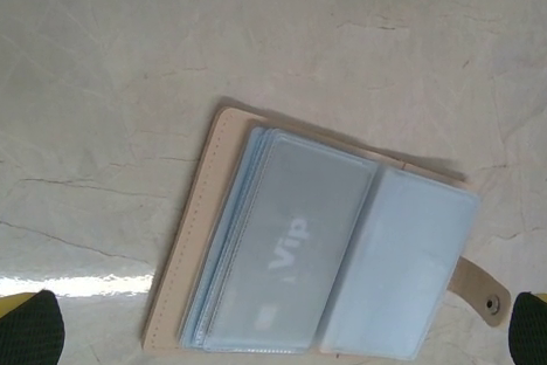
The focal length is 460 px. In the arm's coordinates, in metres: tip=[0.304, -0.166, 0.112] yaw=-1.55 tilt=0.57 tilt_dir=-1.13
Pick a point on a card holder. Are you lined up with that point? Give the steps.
Card holder: pixel (312, 248)
Spot straight below the gripper: (155, 189)
Offset right in the image: about 0.063 m
Offset up in the image: about -0.036 m
Image right, in the arm's axes = (cos(yaw), sin(yaw)) = (cos(-1.55), sin(-1.55)) = (0.021, -1.000)
Image up, in the arm's axes = (-sin(yaw), cos(yaw)) = (1.000, 0.021)
Move = offset right * image right + offset up * image up = 0.063 * (0.021, -1.000) + (-0.036) * (1.000, 0.021) = (-0.035, -0.064) m
New position = tip + move = (0.304, -0.166) + (-0.035, -0.064) = (0.269, -0.230) m
Distance to move = sqrt((-0.035)^2 + (-0.064)^2) = 0.073 m
Lined up (within 0.02 m)? 0.073 >= 0.02, so no
